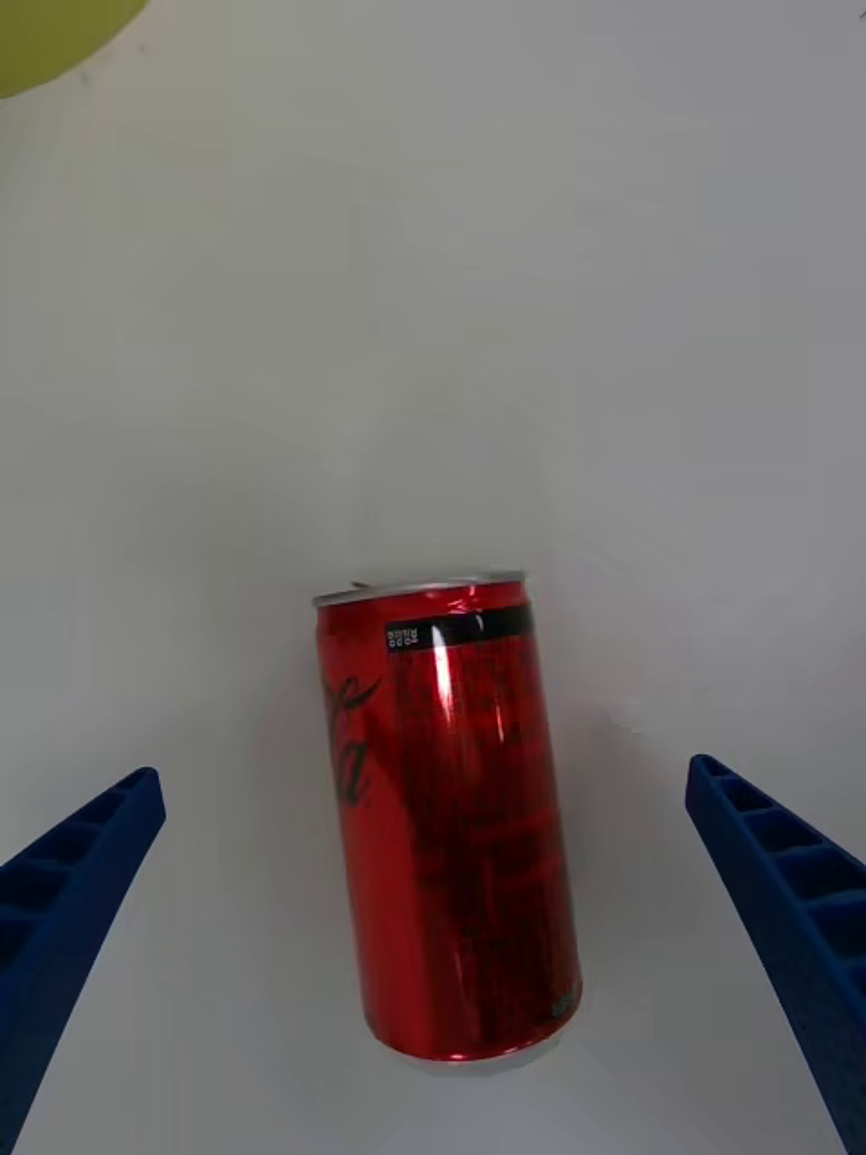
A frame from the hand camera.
Physically, the red can near (450, 822) is about 10cm in length.
The span of the red can near (450, 822) from edge to edge is 5cm.
The estimated depth of the red can near (450, 822) from the camera is 15cm.
